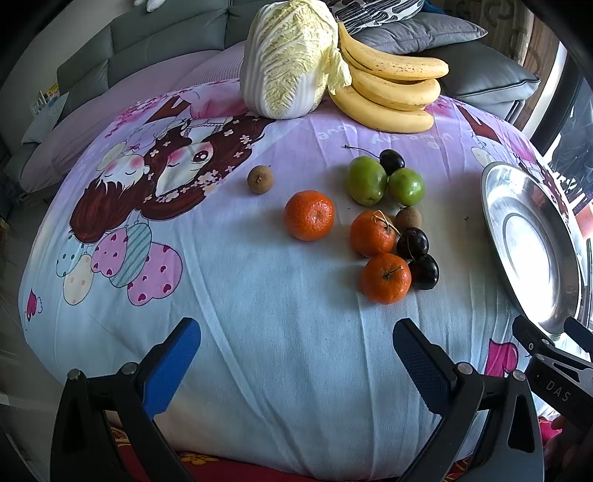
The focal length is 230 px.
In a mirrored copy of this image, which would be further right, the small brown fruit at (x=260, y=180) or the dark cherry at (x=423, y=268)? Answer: The small brown fruit
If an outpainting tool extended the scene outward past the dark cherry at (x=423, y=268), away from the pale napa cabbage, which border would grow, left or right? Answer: Right
